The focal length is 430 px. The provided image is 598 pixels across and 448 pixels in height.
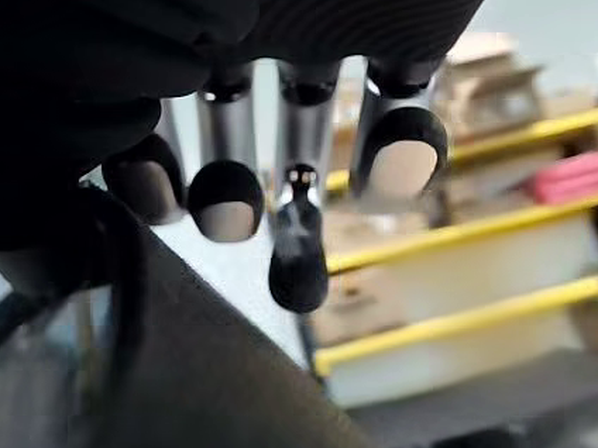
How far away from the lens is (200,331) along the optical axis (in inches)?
2.66

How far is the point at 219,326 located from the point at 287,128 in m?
0.07

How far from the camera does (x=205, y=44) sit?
0.06 meters

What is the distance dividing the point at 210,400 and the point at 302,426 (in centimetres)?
1.3

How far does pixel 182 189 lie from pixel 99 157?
2.47 inches

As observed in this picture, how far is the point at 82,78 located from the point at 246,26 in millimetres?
26

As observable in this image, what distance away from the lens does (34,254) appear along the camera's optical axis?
70 mm

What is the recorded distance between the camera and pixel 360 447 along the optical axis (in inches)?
2.58

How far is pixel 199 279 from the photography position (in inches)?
3.23

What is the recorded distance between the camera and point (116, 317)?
0.06m

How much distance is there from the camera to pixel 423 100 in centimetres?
11.1

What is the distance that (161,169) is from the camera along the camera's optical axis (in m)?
0.11

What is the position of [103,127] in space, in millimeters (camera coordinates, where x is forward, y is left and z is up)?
(57, 28, 14)

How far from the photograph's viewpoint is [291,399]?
2.45 inches

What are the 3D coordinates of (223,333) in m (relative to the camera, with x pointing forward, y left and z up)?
(0.069, 0.013, -0.018)

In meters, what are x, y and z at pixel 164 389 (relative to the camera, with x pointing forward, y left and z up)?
(0.059, 0.020, -0.024)

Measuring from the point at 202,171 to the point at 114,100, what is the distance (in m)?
0.07

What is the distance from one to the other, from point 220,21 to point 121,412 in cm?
5.6
